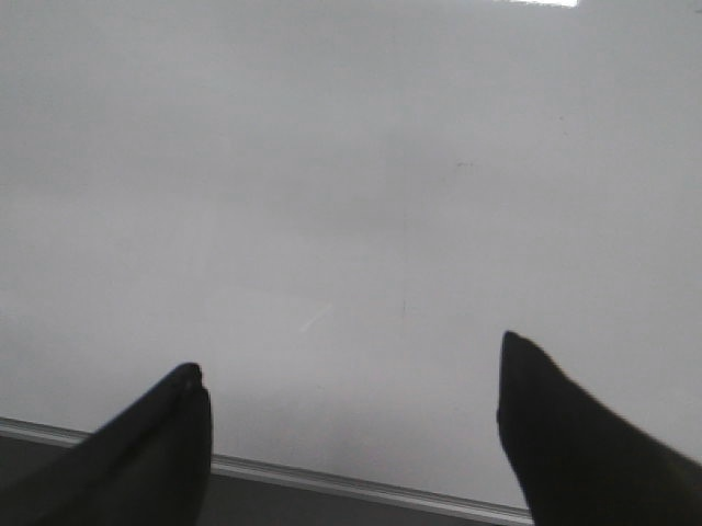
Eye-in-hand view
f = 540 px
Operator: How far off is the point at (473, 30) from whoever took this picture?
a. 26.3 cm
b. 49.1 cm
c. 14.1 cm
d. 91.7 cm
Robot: a. 26.3 cm
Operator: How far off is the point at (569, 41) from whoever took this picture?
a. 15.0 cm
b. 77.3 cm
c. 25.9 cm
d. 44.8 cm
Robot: c. 25.9 cm
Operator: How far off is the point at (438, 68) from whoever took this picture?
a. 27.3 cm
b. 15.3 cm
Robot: a. 27.3 cm
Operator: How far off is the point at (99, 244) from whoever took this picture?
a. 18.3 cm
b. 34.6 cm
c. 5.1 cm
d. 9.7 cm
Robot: b. 34.6 cm
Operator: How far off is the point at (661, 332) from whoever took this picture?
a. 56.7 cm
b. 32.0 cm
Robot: b. 32.0 cm
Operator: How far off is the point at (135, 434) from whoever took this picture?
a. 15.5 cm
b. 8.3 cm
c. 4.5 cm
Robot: b. 8.3 cm
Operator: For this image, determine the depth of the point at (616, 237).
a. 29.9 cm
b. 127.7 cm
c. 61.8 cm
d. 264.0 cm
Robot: a. 29.9 cm
